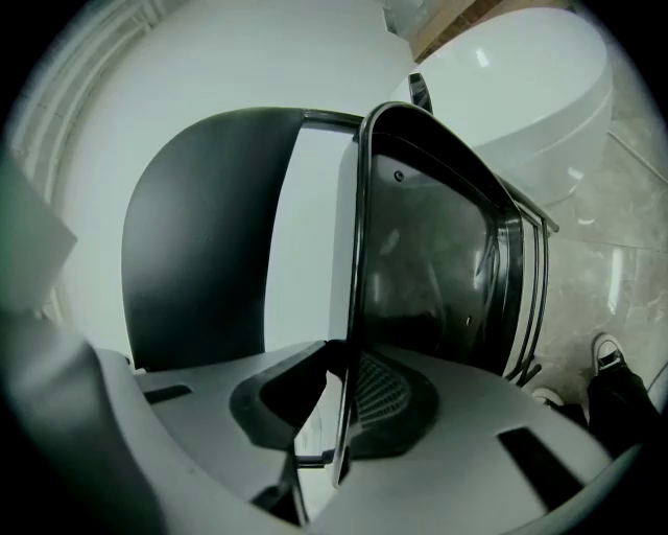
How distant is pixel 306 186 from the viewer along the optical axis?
491 mm

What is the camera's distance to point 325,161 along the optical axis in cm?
51.0

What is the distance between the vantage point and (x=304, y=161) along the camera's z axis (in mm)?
499
